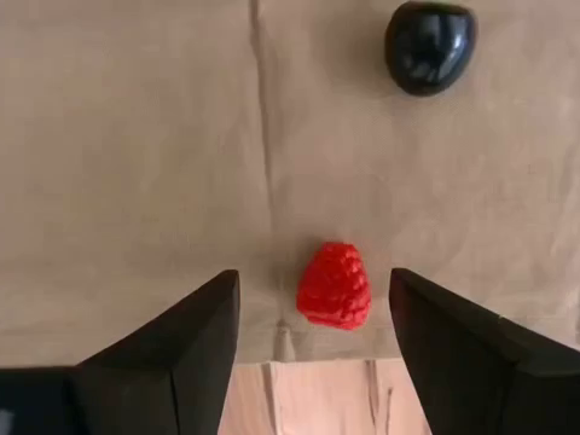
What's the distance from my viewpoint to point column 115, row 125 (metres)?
Depth: 0.127 metres.
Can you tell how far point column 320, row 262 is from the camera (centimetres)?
Somewhere near 12.5 centimetres.
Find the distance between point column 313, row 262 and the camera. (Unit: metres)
Estimated at 0.128 metres.
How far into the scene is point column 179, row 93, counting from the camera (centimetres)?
About 12.5 centimetres from the camera.
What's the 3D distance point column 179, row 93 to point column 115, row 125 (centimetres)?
About 2.4 centimetres.
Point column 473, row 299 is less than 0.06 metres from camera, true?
No.
